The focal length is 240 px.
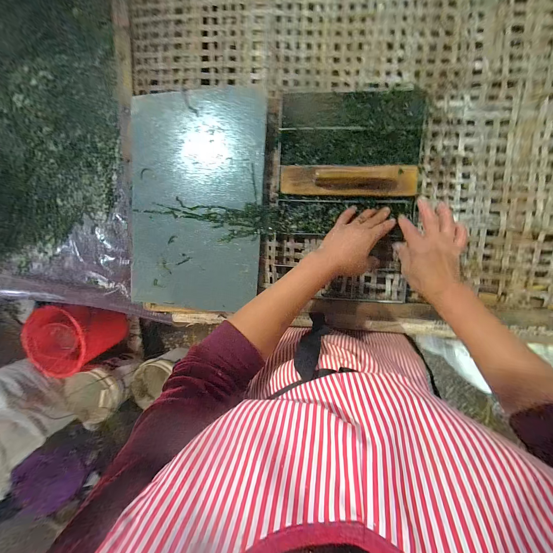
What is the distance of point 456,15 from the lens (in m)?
0.394

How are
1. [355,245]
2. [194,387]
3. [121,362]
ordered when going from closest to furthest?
[194,387]
[355,245]
[121,362]

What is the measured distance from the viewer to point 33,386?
1.169 m

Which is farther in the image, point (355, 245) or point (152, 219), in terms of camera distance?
point (152, 219)

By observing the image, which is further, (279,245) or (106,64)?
(106,64)

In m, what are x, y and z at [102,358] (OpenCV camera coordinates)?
(-0.934, 0.442, 1.270)

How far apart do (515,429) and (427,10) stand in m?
0.647

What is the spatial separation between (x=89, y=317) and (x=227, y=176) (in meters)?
1.261

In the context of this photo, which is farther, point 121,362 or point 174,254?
point 121,362

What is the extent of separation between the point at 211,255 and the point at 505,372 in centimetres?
47.9

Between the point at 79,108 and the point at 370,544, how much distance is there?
2.754 feet

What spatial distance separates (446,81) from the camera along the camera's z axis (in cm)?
40.6

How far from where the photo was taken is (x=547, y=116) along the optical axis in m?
0.386

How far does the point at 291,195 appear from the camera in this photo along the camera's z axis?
1.409ft

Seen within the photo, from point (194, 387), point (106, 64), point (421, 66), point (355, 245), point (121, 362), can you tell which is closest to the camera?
point (194, 387)

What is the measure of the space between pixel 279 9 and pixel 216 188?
1.108ft

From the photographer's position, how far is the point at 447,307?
1.140ft

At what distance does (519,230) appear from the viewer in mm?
403

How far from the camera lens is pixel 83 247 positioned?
1.977 feet

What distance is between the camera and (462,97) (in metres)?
0.401

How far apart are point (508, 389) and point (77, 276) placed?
860 millimetres

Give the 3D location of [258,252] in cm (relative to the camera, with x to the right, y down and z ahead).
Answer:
(-3.6, -4.6, 45.6)

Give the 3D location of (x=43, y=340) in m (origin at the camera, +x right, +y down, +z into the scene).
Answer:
(-1.166, 0.321, 1.181)
